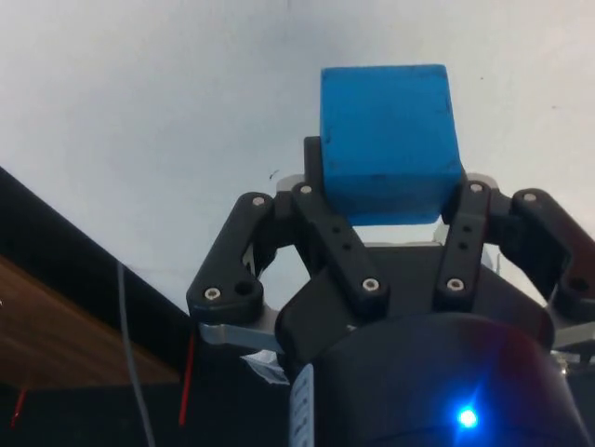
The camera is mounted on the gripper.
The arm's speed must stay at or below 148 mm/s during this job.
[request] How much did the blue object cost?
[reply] I can't tell its price from the photo.
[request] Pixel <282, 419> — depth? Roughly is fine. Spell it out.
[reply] forty-one inches
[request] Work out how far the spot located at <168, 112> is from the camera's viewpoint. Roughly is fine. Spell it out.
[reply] seventeen inches
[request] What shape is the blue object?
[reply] Roughly a cube.
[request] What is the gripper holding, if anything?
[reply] It is holding a blue block between its fingers.
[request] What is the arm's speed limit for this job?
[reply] The speed limit is 148 mm/s.
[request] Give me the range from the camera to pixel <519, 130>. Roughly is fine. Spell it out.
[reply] seventeen inches
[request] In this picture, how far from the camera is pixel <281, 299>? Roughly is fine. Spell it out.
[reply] twenty-eight inches
